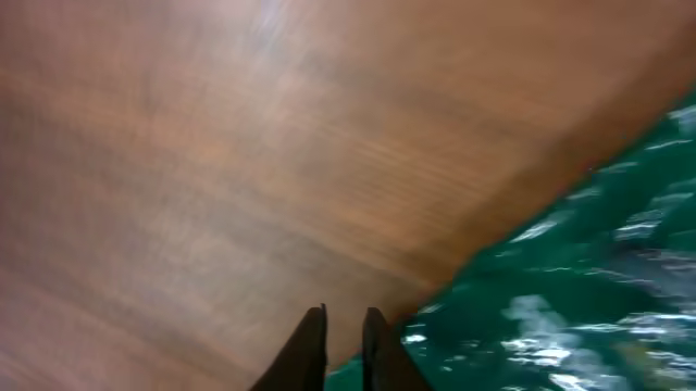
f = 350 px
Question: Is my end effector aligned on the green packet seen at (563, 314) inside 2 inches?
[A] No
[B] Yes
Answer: A

